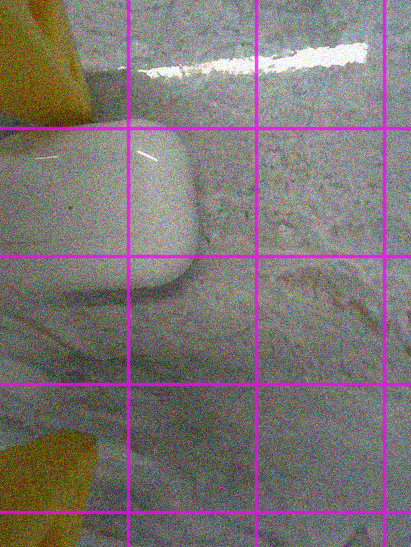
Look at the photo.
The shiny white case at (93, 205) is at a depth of 84 mm.
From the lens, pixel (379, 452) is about 105 mm away.
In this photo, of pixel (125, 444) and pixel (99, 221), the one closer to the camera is pixel (99, 221).
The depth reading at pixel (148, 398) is 112 mm.
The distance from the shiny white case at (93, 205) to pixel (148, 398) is 66 mm.
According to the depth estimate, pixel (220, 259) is 102 mm from the camera.
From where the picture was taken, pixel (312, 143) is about 94 mm away.
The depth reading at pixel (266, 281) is 101 mm.
